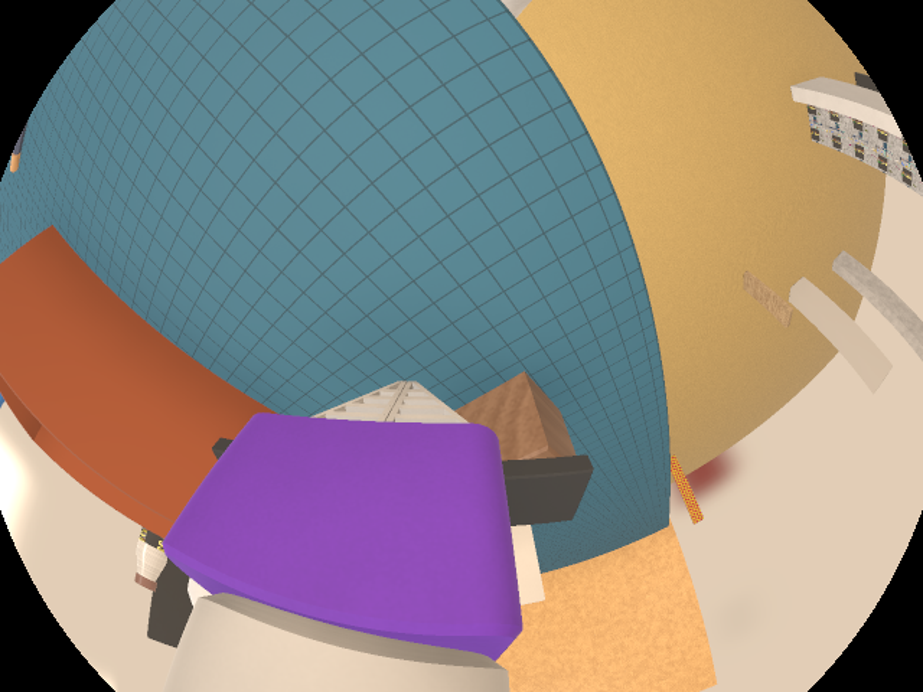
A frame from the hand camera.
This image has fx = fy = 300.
<question>How much more forward travel do the fingers need to be level with the surface at (613, 329)?</question>
<answer>1.7cm forward.</answer>
<question>what's the in-plane offset to the cube at (521, 420) from the tool tip's line</question>
<answer>4.3cm right and 1.1cm down.</answer>
<question>How much more forward travel do the fingers need to be level with the surface at (475, 286)?</question>
<answer>Approximately 0.6cm.</answer>
<question>distance left right from fingers to the bin at (149, 378)?</question>
<answer>11.8cm left.</answer>
